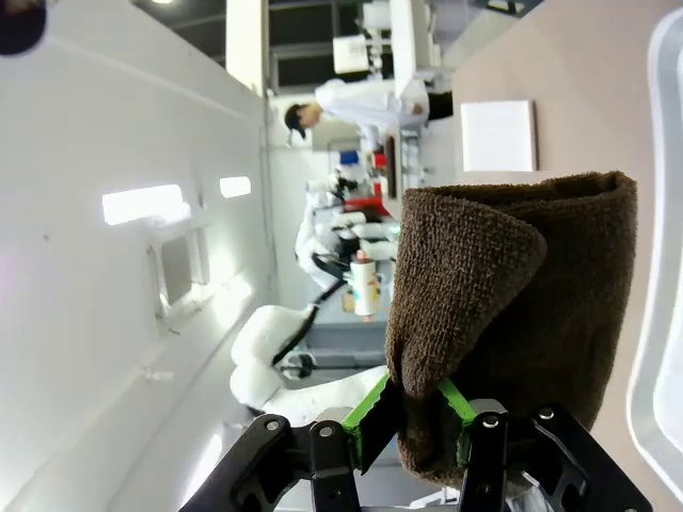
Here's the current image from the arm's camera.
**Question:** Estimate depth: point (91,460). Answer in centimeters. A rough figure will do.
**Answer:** approx. 161 cm

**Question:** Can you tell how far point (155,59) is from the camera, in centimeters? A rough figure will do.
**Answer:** approx. 237 cm

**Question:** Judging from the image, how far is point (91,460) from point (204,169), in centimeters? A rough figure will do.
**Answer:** approx. 262 cm

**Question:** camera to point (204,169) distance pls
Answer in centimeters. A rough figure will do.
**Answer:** approx. 337 cm

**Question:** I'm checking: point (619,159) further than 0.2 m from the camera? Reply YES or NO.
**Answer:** YES

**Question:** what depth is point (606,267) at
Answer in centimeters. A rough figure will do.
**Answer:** approx. 10 cm

